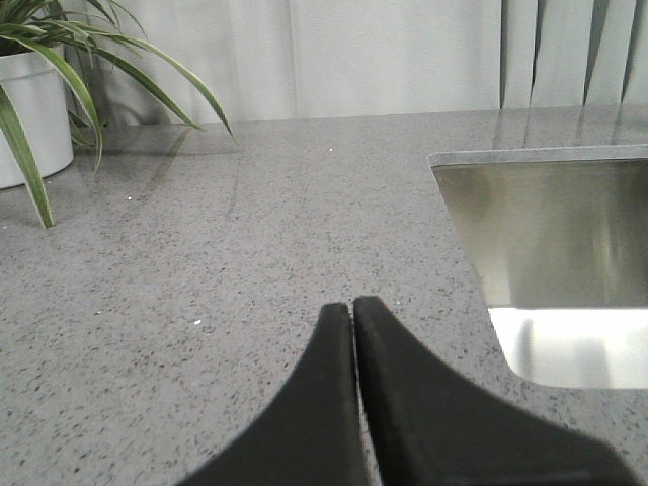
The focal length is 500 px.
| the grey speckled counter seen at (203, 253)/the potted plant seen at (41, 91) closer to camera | The grey speckled counter |
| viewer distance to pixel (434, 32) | 64 cm |
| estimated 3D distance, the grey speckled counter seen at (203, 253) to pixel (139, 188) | 16 cm |
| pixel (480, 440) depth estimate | 6 cm |
